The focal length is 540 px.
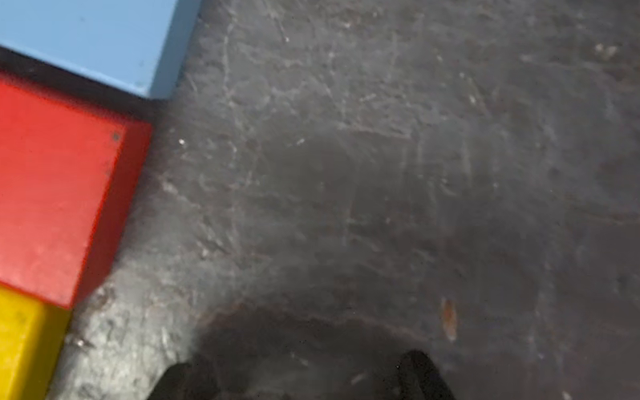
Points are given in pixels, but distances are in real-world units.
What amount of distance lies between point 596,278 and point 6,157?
0.339ft

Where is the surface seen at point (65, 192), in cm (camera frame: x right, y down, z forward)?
(-4.1, -0.2, 8.6)

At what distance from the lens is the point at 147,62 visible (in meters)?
0.082

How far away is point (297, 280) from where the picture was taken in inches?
4.03

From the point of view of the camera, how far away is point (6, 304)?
3.47 inches

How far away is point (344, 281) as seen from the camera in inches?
4.03

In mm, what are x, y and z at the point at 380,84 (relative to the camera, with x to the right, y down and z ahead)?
(11, -20, 97)

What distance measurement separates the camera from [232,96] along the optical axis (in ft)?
0.320

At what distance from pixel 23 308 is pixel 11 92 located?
0.106ft

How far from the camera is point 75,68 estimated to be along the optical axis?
0.083 m

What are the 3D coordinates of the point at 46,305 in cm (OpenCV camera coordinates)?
(-4.5, 1.5, 9.0)

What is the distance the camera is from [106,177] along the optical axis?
0.085 meters

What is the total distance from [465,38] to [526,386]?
59 millimetres

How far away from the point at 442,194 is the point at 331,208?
20mm

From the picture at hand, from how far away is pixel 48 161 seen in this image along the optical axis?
0.085 m

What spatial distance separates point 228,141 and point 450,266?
0.046 meters

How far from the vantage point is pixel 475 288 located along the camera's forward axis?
0.103 m

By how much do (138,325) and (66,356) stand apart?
15mm
